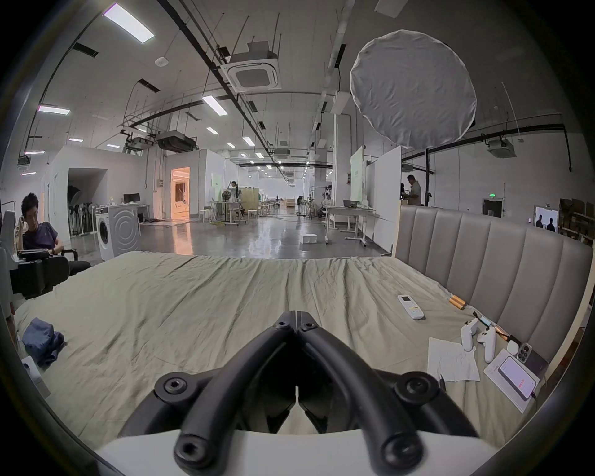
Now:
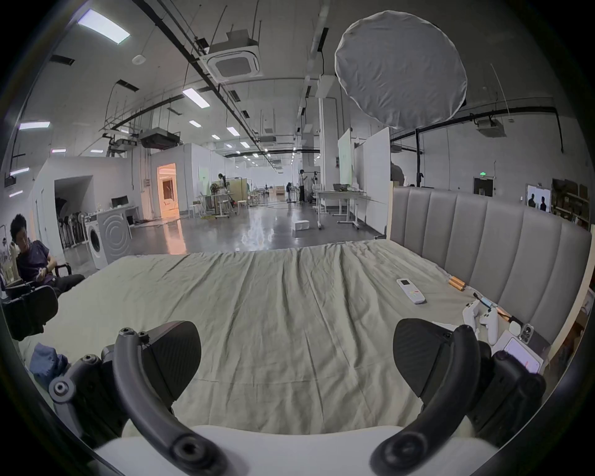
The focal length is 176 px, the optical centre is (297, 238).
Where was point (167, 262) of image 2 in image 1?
[174, 261]
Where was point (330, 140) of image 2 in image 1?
[343, 157]
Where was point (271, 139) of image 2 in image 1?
[285, 152]
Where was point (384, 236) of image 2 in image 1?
[390, 254]
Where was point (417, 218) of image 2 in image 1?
[422, 236]
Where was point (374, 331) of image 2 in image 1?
[371, 343]
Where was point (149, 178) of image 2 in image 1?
[163, 179]
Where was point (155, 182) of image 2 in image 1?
[168, 183]
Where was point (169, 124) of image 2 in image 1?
[187, 128]
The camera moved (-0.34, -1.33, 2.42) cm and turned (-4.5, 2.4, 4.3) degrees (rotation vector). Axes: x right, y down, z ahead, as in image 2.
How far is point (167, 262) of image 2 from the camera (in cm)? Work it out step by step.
Same point in image 1: (174, 261)
Lens distortion: too large to triangulate
Estimated depth ≈ 82.6 cm
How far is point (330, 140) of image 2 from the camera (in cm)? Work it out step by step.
Same point in image 1: (343, 157)
Lens distortion: too large to triangulate
Estimated depth ≈ 530.8 cm
